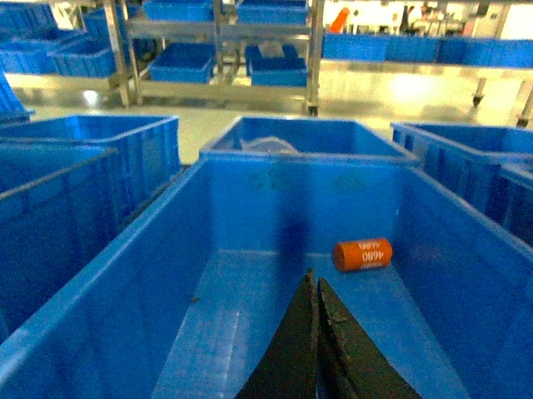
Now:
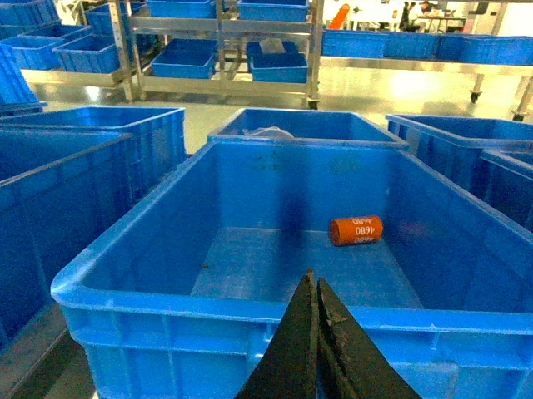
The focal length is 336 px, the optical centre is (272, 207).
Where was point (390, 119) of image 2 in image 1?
[395, 128]
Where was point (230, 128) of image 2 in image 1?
[225, 139]
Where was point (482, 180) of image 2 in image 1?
[501, 201]
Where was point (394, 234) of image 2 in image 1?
[404, 259]
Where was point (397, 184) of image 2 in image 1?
[408, 206]
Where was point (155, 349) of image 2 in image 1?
out of view
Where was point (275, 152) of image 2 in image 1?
[273, 169]
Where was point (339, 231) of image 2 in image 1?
[344, 256]
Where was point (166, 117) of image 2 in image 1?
[158, 127]
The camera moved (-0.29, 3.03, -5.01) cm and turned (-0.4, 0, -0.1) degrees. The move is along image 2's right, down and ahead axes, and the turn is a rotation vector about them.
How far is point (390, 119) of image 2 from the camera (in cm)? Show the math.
Match in image 1: (395, 128)
Lens distortion: small
With the camera's turn undone = (395, 128) rotated by (0.4, 0, 0.1) degrees = (395, 126)
Disparity in y = 126 - 119 = 7 px, too small to triangulate
Depth by eye ≈ 95.4 cm
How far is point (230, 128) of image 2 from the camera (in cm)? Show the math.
Match in image 1: (225, 139)
Lens distortion: small
With the camera's turn undone = (225, 139) rotated by (0.4, 0, 0.1) degrees = (225, 136)
Disparity in y = 136 - 128 = 8 px, too small to triangulate
Depth by eye ≈ 71.6 cm
